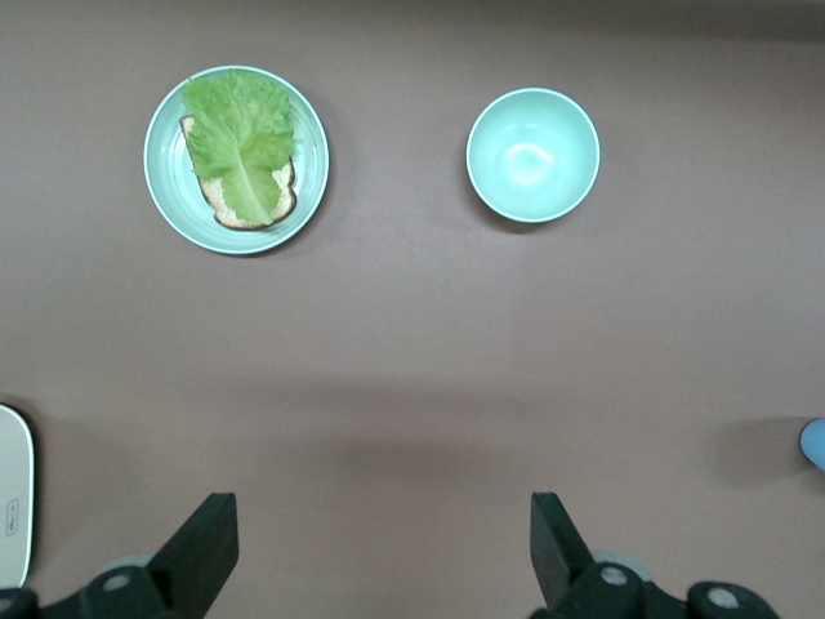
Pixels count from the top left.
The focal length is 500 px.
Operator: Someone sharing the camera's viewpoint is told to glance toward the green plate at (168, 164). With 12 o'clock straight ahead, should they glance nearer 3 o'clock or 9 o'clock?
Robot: 9 o'clock
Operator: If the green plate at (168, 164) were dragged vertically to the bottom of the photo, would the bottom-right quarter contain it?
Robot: no
